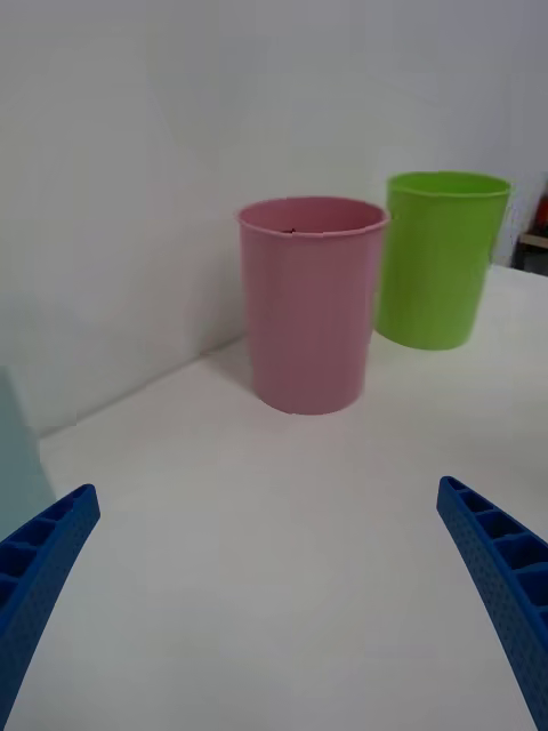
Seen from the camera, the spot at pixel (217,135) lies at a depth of 54.2 cm.
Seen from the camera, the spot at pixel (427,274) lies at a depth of 61.5 cm.
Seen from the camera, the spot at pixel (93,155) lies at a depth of 45.2 cm.
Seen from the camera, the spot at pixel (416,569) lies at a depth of 36.3 cm.
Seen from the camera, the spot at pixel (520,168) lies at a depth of 124.0 cm.
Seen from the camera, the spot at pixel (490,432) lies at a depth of 50.4 cm.
